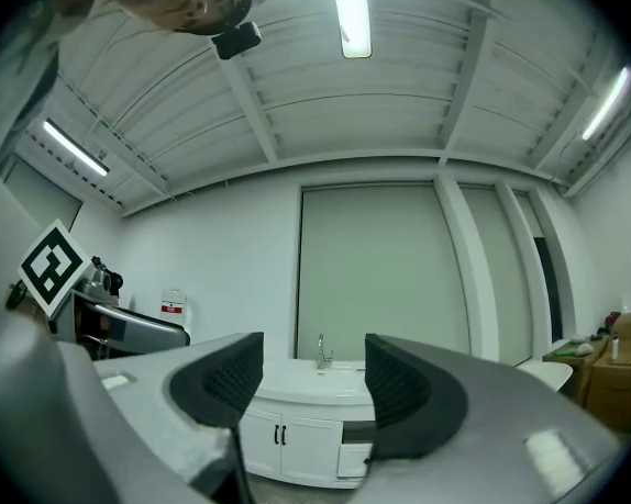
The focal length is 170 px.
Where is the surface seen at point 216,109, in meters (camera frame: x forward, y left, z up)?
(1.104, 0.900, 1.322)

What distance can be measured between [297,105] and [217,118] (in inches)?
30.50

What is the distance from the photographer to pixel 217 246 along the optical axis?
1.533 metres

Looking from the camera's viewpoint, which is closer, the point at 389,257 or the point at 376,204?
the point at 389,257

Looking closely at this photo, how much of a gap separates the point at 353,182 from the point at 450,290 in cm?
140.2

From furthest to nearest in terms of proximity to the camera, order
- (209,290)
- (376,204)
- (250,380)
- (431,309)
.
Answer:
1. (376,204)
2. (209,290)
3. (431,309)
4. (250,380)

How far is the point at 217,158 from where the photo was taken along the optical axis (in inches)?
64.09

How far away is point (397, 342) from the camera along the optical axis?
7.9 cm

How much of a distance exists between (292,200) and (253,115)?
849 mm

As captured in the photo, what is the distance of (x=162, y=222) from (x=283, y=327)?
2.308 meters

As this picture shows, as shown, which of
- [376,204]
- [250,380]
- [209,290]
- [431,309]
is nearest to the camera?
[250,380]

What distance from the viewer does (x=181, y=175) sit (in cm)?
175.9

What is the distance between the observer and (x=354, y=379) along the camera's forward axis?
2.947ft

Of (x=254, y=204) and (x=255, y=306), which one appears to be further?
(x=254, y=204)

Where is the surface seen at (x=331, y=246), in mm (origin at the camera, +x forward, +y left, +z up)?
(1504, -145, 50)

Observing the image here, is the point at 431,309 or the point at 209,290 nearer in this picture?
the point at 431,309

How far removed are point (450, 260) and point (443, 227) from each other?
0.337 m

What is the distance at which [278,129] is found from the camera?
139.9cm

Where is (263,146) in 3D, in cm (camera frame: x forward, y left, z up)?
(142.1, 50.0, 103.0)

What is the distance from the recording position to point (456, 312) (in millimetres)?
1136

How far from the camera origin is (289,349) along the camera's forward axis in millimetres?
1148

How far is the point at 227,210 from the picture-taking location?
5.518 feet

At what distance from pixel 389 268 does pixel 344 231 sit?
525 millimetres
